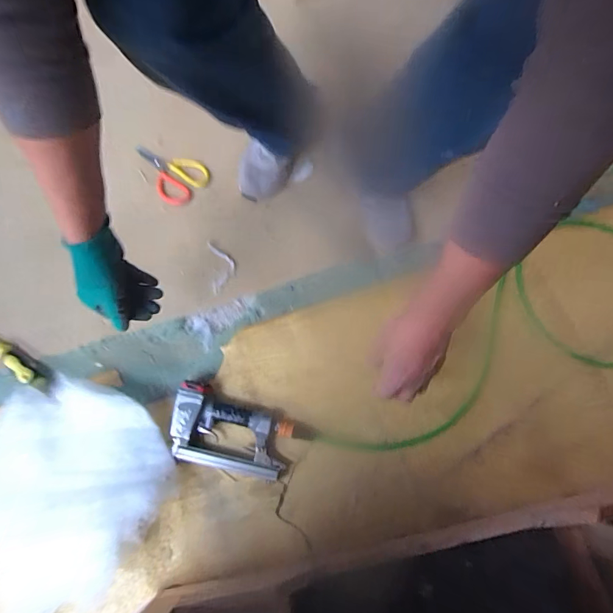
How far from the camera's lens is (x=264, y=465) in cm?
60.4

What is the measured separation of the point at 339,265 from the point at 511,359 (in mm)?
369

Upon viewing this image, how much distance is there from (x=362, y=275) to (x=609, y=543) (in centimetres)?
54.3

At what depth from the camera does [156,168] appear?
2.617ft

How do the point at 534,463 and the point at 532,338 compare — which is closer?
the point at 534,463

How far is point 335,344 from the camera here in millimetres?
700

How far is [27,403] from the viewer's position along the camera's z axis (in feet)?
1.981

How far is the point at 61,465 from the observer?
580 mm

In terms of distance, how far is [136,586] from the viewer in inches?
22.30

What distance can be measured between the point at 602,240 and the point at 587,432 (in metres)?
0.375

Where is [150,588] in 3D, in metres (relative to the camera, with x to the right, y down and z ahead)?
(-0.244, 0.439, 0.566)

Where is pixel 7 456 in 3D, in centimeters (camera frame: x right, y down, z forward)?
(-47.3, 23.6, 57.4)

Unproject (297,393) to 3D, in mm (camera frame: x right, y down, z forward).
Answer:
(-16, 160, 665)

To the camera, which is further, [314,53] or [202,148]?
[202,148]

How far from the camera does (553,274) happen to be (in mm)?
716

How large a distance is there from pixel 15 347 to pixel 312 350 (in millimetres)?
543

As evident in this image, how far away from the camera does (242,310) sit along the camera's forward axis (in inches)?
27.61

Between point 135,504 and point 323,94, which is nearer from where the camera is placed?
point 135,504

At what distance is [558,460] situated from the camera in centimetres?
60.2

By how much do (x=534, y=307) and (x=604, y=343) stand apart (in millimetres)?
141

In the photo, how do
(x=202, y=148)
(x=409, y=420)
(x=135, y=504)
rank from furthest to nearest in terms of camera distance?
1. (x=202, y=148)
2. (x=409, y=420)
3. (x=135, y=504)

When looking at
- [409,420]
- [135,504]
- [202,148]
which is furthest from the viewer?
[202,148]

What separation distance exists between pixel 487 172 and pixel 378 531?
55.2 cm
